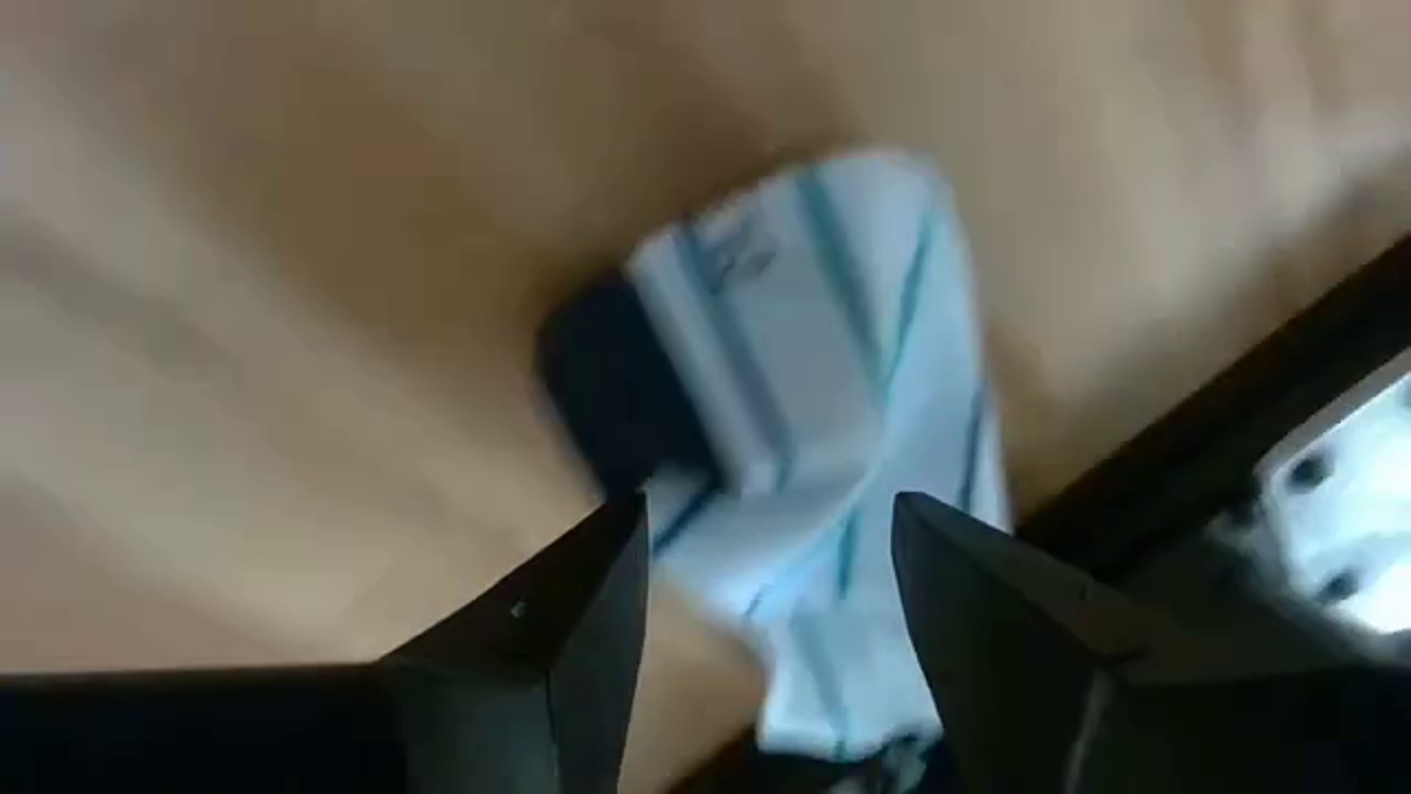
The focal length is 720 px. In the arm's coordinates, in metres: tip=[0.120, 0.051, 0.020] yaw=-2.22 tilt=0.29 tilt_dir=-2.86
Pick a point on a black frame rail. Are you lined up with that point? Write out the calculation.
Black frame rail: pixel (1235, 420)
Going straight down, the gripper lands at: (752, 448)
Offset right in the image ≈ 0.123 m
Offset up in the image ≈ -0.018 m (measured in the arm's xy plane; from this camera angle, the point appears above the landing spot)
Image right, in the arm's axes = (cos(yaw), sin(yaw)) = (cos(-2.22), sin(-2.22)) = (-0.605, -0.797)
Image up, in the arm's axes = (-sin(yaw), cos(yaw)) = (0.797, -0.605)
Move = offset right × image right + offset up × image up = 0.123 × (-0.605, -0.797) + (-0.018) × (0.797, -0.605) = (-0.089, -0.087) m
Target = tip + move = (0.120, 0.051) + (-0.089, -0.087) = (0.031, -0.036) m
Distance to move = √((-0.089)² + (-0.087)²) = 0.124 m
Lined up (within 0.02 m)? 0.124 ≥ 0.02, so no
